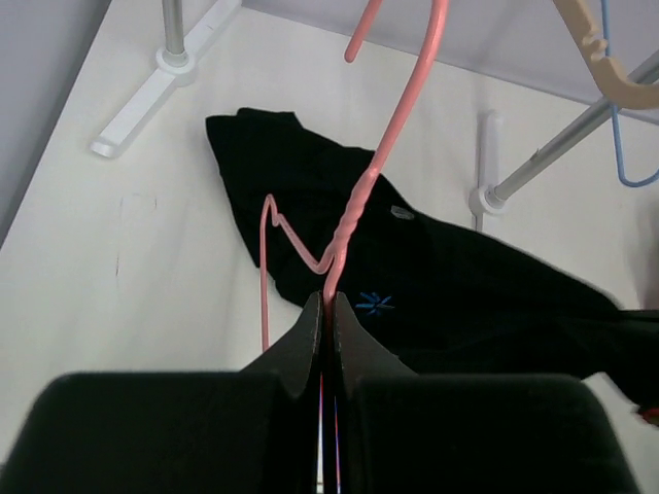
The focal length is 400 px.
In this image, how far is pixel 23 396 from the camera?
1.385 ft

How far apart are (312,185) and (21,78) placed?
0.37 meters

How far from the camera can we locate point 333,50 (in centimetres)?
69.9

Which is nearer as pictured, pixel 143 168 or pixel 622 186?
pixel 143 168

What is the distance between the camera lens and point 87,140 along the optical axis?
1.751 feet

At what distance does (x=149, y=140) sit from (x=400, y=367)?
57.1 cm

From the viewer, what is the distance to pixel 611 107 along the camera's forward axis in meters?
0.42

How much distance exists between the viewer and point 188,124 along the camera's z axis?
57.9 centimetres

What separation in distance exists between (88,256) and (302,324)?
0.48 metres

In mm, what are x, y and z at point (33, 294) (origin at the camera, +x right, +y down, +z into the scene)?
(-344, 51, 457)

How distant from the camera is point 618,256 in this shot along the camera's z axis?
69.0 centimetres

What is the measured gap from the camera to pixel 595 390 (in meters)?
0.59

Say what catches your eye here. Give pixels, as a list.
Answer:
- shirt [463, 293]

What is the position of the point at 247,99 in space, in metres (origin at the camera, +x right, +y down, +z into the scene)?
(-0.132, -0.233, 0.619)

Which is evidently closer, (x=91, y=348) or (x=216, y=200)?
(x=91, y=348)

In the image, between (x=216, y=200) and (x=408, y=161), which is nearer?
(x=216, y=200)

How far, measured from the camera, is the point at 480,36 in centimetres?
71.9

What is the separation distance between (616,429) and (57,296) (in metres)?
0.76
